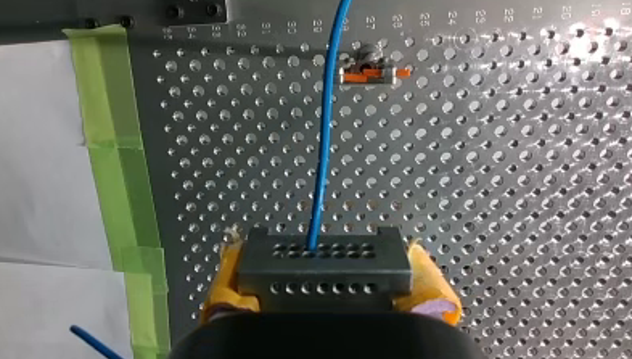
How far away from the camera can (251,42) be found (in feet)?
1.26

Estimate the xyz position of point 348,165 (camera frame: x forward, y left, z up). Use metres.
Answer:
(0.402, -0.027, 0.012)

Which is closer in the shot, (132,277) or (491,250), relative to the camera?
(491,250)

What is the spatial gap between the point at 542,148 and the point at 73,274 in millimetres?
435

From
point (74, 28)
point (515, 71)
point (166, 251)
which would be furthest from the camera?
point (166, 251)

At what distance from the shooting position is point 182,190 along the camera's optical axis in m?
0.43

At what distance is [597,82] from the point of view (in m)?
0.36

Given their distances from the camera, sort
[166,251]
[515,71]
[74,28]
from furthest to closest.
1. [166,251]
2. [74,28]
3. [515,71]

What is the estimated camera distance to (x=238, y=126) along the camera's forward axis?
0.40 meters

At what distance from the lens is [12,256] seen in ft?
1.54

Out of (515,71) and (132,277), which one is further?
(132,277)

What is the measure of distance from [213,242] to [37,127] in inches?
7.10

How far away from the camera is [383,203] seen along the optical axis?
0.41m

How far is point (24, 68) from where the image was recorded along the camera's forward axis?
1.347 feet

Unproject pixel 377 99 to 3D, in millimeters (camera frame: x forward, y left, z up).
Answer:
(384, -48, 63)

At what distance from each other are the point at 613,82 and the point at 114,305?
471 mm

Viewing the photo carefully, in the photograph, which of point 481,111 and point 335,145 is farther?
point 335,145

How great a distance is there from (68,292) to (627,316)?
51.3 cm

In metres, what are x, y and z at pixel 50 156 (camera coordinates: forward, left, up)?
(0.431, 0.235, 0.020)

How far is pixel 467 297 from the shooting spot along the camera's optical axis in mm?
424

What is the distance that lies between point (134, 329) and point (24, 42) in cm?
27.6

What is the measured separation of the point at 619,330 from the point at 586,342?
0.03 metres

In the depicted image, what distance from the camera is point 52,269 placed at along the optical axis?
46.6 cm
